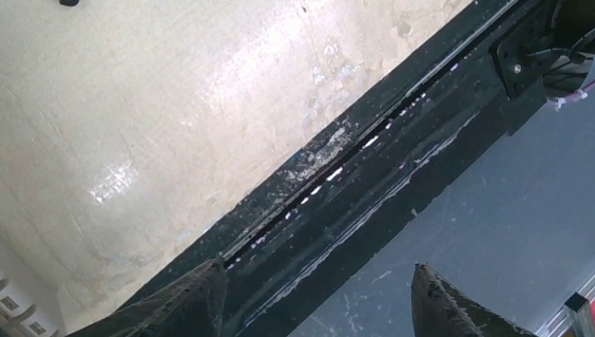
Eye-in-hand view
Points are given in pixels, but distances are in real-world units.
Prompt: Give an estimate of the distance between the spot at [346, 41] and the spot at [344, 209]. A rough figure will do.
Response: 16cm

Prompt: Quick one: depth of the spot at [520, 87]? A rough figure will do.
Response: 48cm

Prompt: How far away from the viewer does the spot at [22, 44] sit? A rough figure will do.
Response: 29cm

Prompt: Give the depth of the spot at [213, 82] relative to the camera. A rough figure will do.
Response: 35cm

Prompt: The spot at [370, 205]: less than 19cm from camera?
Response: No

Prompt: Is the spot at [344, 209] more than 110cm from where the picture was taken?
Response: No

